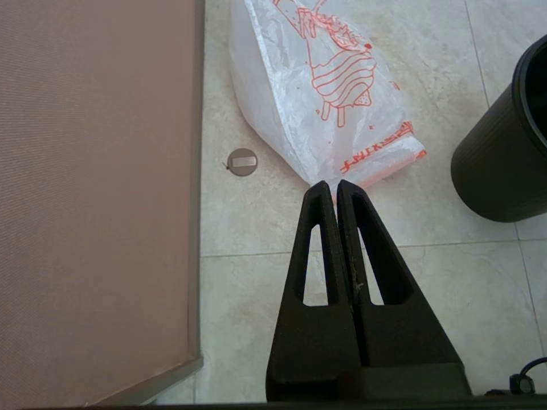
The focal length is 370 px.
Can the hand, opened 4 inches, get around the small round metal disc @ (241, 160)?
Yes
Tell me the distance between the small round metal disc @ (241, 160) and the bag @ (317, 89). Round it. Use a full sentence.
Measured in 3D, the distance from the small round metal disc @ (241, 160) to the bag @ (317, 89) is 8 inches.
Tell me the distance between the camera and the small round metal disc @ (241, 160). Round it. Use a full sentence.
From the viewpoint of this photo, the small round metal disc @ (241, 160) is 29 inches away.
